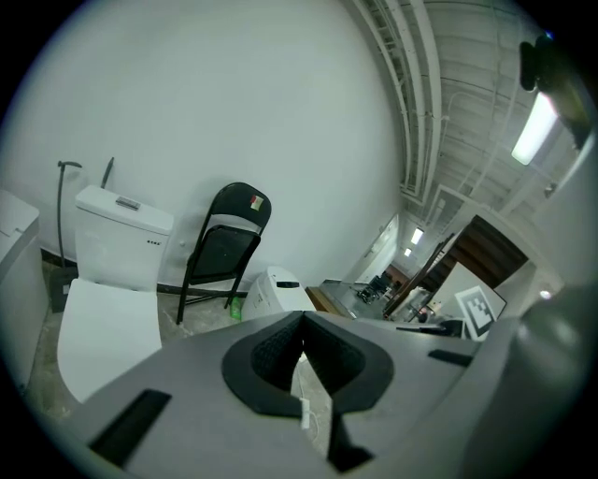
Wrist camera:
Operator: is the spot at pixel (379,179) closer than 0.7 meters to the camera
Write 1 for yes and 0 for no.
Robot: 0
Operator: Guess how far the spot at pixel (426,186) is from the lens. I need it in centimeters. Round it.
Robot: 170
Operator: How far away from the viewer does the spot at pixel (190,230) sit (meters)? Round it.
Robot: 0.72
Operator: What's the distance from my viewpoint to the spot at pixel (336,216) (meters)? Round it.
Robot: 1.56
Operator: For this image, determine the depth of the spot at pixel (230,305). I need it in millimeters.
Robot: 1164
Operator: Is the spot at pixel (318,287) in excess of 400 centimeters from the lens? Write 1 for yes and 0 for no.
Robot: 0
